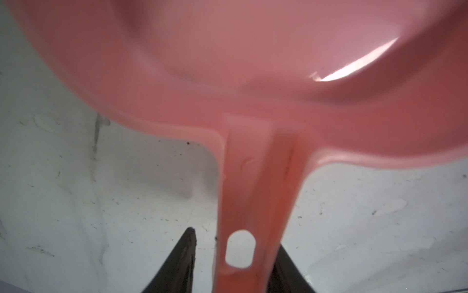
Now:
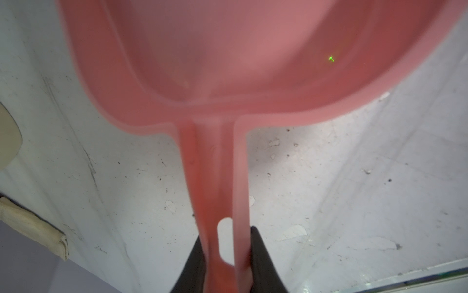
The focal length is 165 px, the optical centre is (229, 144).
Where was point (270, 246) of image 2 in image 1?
[366, 258]
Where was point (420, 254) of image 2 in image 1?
out of view
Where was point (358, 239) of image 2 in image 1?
out of view
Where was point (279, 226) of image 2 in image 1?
[403, 238]
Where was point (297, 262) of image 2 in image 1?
[383, 274]
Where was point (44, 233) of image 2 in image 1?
out of view
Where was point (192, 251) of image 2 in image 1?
on the gripper
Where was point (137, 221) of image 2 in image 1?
[160, 217]
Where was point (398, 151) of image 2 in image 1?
out of view
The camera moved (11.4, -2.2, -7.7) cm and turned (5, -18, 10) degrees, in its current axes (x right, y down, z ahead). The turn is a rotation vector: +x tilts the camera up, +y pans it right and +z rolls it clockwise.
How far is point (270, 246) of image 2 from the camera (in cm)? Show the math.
Same point in image 1: (366, 258)
Lens distortion: small, but non-square pixels can throw off triangulation
Depth by eye ≈ 15.7 cm
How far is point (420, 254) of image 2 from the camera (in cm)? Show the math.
Same point in image 1: out of view, so can't triangulate
Depth by eye ≈ 11.4 cm
